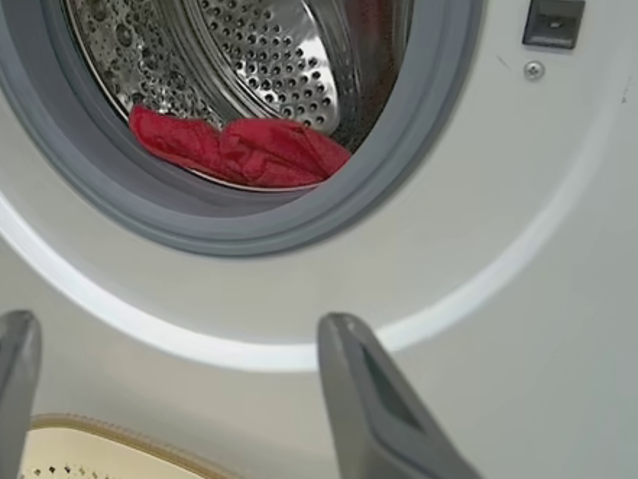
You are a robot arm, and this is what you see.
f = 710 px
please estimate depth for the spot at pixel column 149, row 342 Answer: 48.3 centimeters
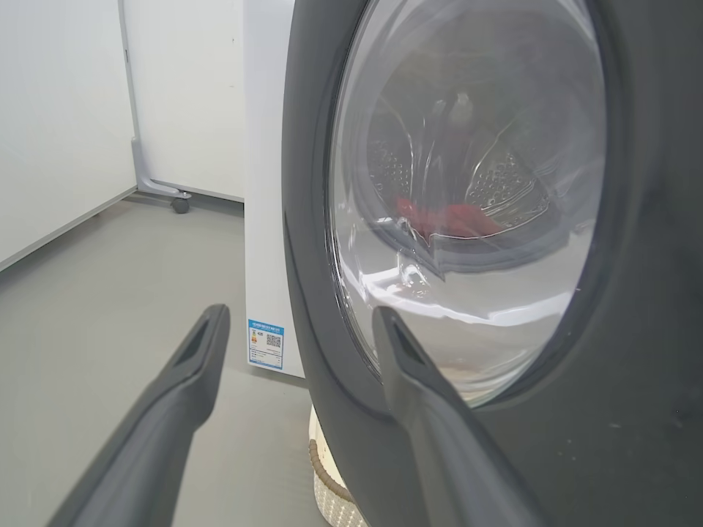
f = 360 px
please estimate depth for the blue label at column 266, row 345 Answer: 59.0 centimeters
